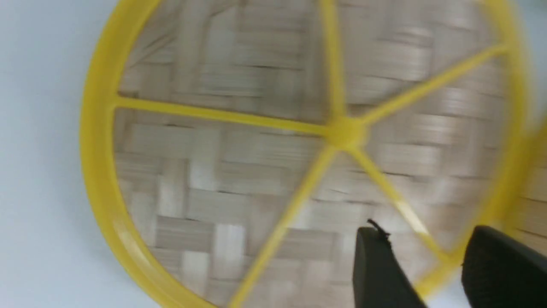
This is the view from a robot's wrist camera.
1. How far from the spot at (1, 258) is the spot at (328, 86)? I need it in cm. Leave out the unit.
18.9
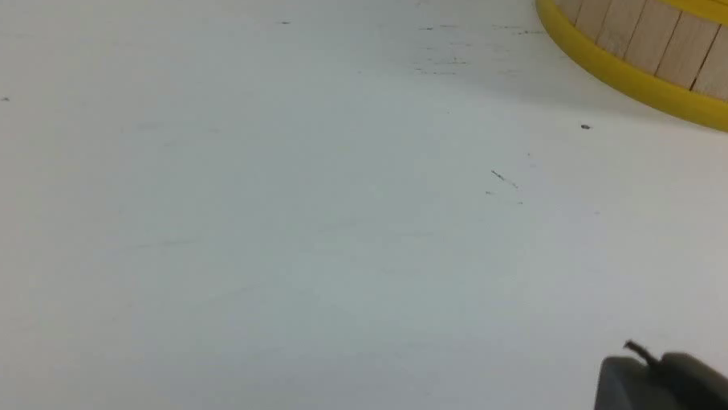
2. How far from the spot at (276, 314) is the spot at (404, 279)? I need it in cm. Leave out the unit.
5.1
